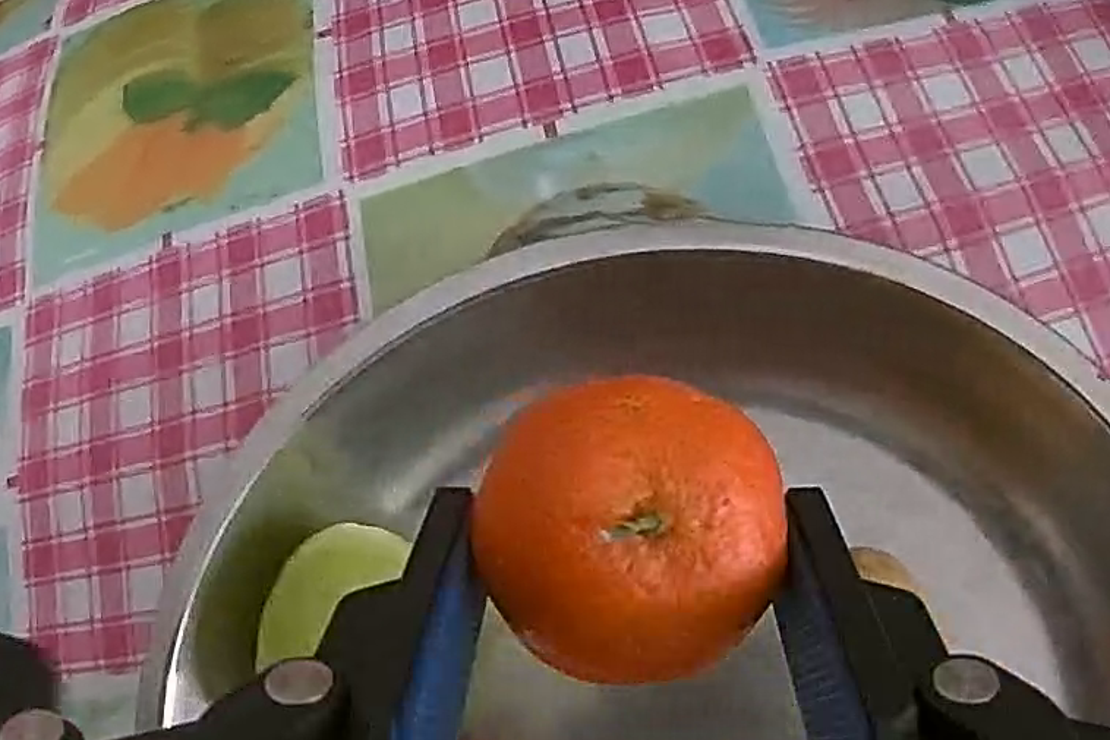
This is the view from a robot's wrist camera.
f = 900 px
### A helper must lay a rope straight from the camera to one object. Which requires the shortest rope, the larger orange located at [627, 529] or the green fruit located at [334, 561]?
the larger orange

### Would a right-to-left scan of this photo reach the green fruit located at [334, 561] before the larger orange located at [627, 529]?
no

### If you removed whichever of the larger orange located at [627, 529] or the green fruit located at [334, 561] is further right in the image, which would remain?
the green fruit

